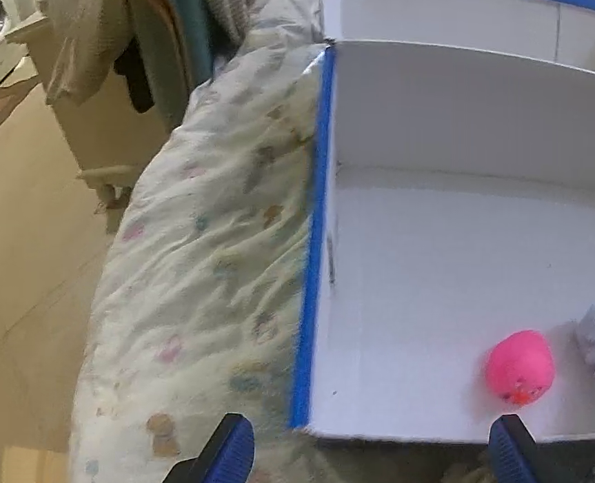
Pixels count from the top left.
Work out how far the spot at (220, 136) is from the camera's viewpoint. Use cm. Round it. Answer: Looks like 41cm.
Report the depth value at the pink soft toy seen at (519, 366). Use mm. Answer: Roughly 215mm.
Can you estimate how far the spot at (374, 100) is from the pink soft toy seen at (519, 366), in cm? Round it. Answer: My estimate is 20cm.
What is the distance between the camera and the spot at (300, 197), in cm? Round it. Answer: 36cm, roughly.
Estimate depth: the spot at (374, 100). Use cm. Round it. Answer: Depth: 28cm.
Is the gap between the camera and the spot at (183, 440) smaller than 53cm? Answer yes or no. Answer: Yes
